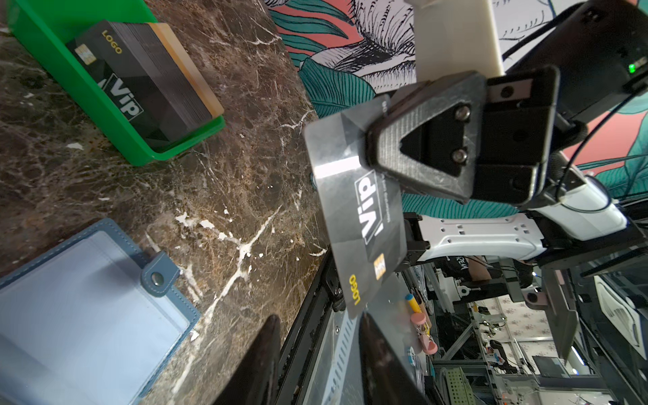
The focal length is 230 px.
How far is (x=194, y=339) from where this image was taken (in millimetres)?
192

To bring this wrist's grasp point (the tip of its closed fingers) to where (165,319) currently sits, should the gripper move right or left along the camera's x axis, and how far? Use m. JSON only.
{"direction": "left", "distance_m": 0.115}

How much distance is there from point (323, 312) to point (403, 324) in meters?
0.386

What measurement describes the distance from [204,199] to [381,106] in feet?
0.683

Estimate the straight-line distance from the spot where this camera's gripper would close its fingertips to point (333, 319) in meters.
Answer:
0.292

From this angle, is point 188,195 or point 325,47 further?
point 325,47

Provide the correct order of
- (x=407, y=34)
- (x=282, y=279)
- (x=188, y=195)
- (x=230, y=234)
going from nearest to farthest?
(x=188, y=195) < (x=230, y=234) < (x=282, y=279) < (x=407, y=34)

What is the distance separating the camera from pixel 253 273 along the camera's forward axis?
0.264 meters

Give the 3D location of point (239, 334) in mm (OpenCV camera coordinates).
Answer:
(-77, 130, 227)

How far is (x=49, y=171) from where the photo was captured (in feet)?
0.494

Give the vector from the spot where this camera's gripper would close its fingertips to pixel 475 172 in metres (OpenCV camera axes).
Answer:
(0.094, -0.063, 0.039)

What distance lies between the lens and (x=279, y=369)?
0.252 meters

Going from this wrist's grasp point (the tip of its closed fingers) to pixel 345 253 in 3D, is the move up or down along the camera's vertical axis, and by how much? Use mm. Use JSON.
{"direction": "up", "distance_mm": 28}

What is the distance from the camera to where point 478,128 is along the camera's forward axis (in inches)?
5.01

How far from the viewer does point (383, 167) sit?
9.9 cm

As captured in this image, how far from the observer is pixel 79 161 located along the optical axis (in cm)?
16.5

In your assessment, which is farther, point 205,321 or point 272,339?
point 205,321

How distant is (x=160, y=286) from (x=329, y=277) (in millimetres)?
268

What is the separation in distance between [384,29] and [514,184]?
565mm

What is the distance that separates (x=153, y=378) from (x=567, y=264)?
1.748 feet

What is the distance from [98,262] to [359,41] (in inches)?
25.16

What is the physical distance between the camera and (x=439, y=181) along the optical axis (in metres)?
0.119

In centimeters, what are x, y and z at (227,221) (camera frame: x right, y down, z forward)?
(-10.1, 2.8, 25.7)

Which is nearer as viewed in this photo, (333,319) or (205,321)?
(205,321)

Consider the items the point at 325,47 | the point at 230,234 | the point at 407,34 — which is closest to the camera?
the point at 230,234

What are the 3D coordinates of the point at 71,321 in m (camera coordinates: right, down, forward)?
(-0.145, 0.070, 0.134)

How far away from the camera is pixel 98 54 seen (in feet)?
0.546
